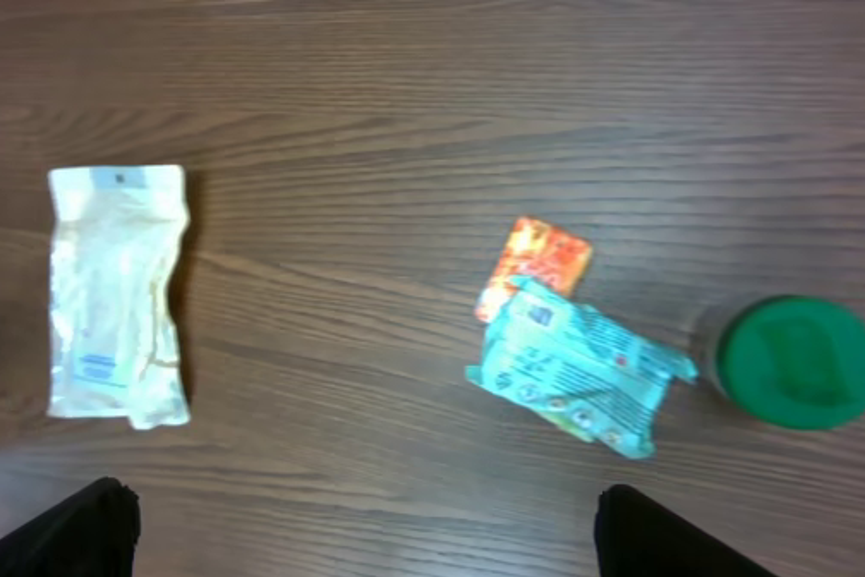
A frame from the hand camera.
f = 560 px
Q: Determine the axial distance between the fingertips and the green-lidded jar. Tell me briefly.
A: Around 16.7 cm to go.
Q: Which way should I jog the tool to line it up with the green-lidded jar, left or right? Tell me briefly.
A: Right, as far as I can tell.
